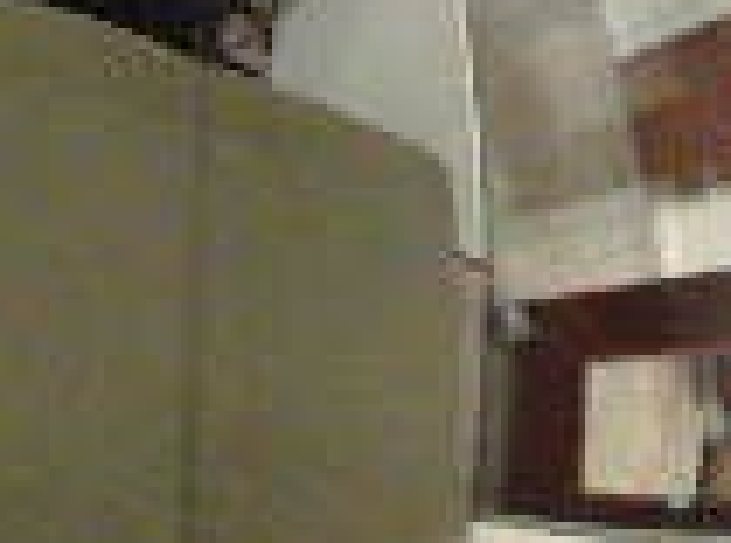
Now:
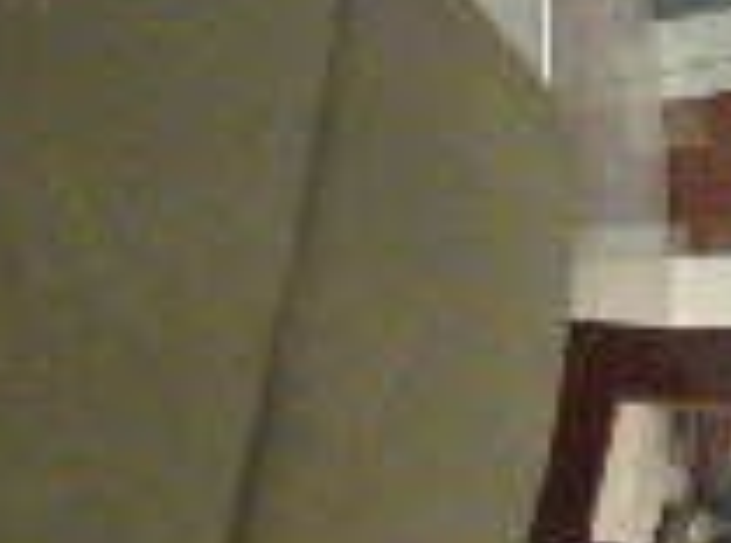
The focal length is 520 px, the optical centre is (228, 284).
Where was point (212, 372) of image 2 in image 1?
[151, 414]
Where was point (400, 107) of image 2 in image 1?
[252, 225]
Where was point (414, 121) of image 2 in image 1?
[266, 230]
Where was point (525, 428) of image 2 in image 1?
[427, 412]
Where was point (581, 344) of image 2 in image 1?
[546, 322]
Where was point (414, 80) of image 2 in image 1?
[262, 201]
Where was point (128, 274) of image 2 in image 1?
[94, 373]
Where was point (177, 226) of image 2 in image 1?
[115, 342]
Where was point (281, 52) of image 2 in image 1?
[160, 224]
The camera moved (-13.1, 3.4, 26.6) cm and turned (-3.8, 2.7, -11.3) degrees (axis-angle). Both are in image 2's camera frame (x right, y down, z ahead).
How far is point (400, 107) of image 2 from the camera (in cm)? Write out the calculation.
In image 1: (252, 225)
Lens distortion: too large to triangulate
Depth ≈ 43.0 cm
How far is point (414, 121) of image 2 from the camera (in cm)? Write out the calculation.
In image 1: (266, 230)
Lens distortion: too large to triangulate
Depth ≈ 44.3 cm
